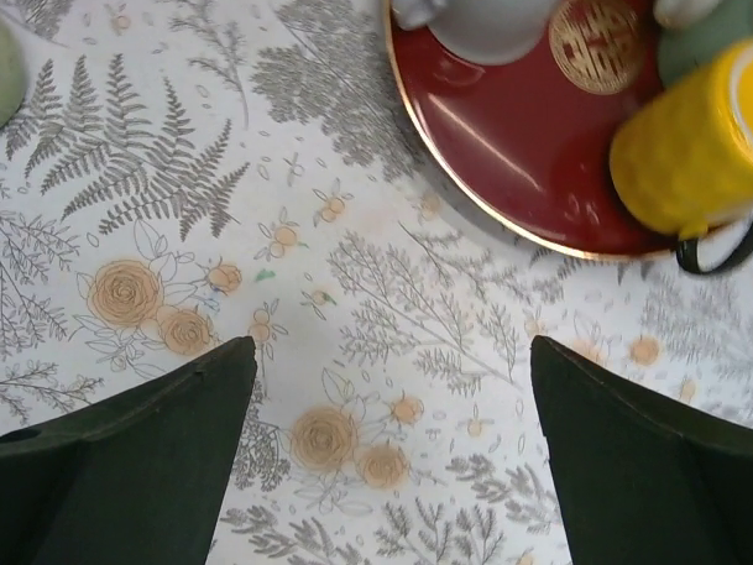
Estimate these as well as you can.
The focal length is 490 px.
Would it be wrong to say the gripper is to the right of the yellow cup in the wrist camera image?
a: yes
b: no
a: yes
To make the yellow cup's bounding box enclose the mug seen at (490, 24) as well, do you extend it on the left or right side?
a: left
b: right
a: left
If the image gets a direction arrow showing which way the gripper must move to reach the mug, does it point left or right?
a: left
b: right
b: right
